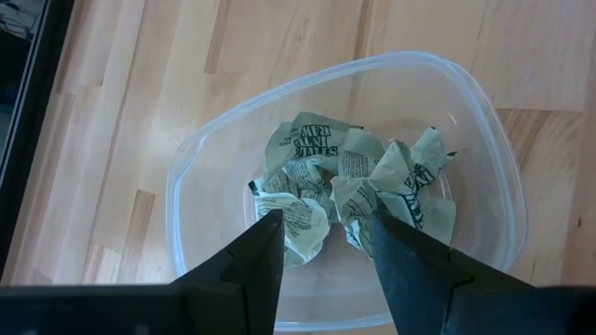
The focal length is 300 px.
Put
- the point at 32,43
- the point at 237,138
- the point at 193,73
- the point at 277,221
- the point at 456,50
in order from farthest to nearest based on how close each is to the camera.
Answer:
the point at 32,43, the point at 193,73, the point at 237,138, the point at 456,50, the point at 277,221

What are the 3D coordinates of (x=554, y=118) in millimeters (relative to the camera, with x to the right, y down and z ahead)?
(106, -22, 125)

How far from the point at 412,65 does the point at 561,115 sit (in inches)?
2.65

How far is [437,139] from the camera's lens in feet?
0.414

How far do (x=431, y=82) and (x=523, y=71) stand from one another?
3.8 cm

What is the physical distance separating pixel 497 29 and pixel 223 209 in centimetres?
17.8

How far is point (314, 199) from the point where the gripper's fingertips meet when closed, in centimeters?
2.5

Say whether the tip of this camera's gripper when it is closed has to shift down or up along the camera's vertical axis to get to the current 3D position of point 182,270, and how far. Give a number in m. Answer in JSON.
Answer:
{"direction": "down", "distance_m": 0.048}

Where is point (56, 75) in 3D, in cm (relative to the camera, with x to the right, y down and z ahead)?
(-26.8, -10.4, 32.8)

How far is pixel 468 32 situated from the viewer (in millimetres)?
145

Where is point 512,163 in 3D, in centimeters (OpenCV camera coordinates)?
(9.1, -0.3, 12.9)

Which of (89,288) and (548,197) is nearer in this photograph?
(89,288)

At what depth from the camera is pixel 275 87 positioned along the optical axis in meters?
0.191

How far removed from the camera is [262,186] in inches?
5.65

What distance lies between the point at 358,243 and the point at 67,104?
0.335 metres

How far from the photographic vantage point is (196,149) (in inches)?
8.22

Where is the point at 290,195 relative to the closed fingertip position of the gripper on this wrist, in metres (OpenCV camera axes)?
(-0.015, -0.008, 0.026)

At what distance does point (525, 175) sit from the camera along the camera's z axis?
12.6 centimetres

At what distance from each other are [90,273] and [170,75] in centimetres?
17.6

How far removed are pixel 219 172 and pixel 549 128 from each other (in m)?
0.177

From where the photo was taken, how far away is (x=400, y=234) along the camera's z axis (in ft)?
0.274

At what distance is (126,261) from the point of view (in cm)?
23.0

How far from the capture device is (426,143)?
12.7cm

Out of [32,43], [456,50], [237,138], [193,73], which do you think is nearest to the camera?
[456,50]

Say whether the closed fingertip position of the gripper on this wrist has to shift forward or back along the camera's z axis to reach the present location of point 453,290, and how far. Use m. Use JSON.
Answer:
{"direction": "back", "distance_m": 0.052}

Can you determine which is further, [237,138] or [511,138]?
[237,138]
